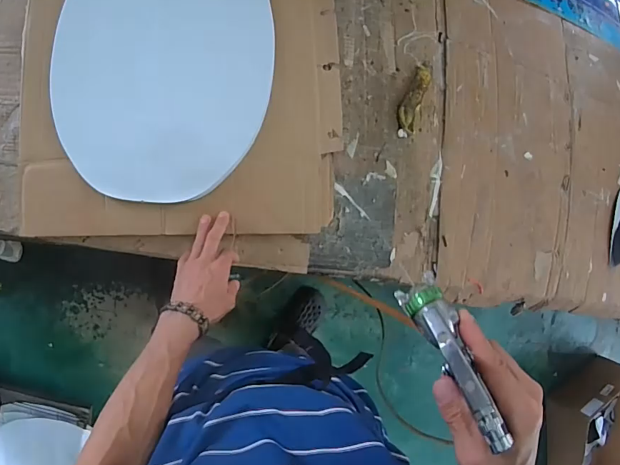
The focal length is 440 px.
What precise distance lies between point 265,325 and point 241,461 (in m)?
1.03

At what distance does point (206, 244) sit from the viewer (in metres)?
0.61

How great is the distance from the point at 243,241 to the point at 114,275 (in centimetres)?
85.7

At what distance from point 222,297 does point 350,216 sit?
277mm

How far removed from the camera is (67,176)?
0.60m

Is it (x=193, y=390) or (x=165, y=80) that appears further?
(x=165, y=80)

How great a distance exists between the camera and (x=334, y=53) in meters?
0.67

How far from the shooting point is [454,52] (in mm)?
789

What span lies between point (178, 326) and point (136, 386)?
0.306 feet

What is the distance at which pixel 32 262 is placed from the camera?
125.7 cm

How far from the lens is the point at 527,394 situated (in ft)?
0.86

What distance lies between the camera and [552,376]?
168.2 cm

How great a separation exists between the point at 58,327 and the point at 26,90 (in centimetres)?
101.1

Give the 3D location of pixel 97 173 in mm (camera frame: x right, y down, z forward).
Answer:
(-314, -92, 595)

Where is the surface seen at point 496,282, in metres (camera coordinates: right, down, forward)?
(0.386, 0.095, 0.831)

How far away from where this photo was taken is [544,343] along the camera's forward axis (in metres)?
1.68

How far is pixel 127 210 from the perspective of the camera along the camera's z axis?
2.045ft

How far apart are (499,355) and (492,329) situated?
1.56m

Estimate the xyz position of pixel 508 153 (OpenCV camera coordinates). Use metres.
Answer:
(0.412, -0.156, 0.817)
